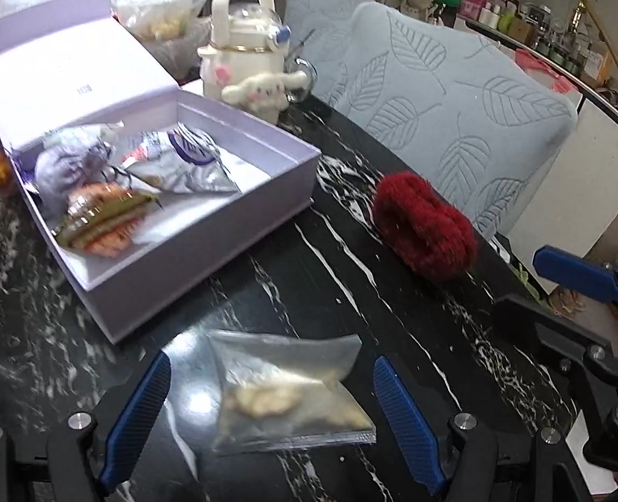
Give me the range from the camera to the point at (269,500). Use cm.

14.3 centimetres

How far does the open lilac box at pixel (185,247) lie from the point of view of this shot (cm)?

20.0 centimetres

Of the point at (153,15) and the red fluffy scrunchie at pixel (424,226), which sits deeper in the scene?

the point at (153,15)

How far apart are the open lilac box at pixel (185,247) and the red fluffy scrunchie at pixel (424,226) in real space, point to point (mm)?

178 millimetres

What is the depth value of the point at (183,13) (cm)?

41.0 centimetres

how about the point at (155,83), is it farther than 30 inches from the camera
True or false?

false

